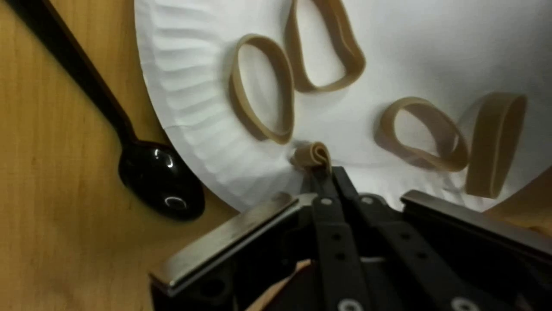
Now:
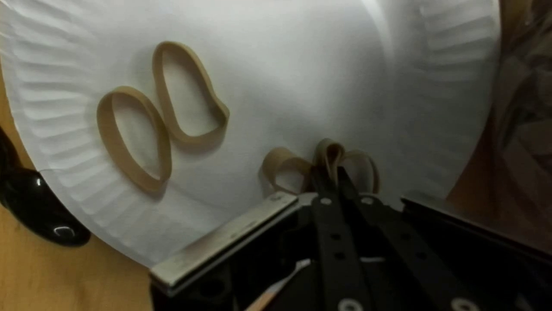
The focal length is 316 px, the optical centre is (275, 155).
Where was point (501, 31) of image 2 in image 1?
out of view
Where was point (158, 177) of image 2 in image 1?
[280, 132]
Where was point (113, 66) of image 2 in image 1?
[245, 11]
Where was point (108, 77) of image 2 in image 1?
[239, 23]
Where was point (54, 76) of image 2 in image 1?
[187, 22]
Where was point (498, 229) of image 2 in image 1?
on the gripper
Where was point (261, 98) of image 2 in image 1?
[393, 43]
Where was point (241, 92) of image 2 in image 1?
[374, 37]
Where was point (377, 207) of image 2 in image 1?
on the gripper
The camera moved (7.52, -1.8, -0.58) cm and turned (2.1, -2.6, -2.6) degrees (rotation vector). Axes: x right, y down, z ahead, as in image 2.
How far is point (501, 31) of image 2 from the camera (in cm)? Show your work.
In image 1: out of view, so can't triangulate
Estimated depth ≈ 13.8 cm
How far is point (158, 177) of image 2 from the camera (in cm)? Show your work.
In image 1: (280, 132)
Lens distortion: small
Without the rotation = (280, 132) rotated by (-2.1, 2.6, 2.6) degrees = (295, 144)
Parallax in x = 295 - 158 = 137 px
Pixels from centre = 295 - 275 = 20 px
Depth = (focal length * move right - pixels from centre * move ahead) / parallax = (316 * 7.52 - 20 * (-0.58)) / 137 = (2376.32 - (-11.6)) / 137 = 2387.92 / 137 = 17.4 cm
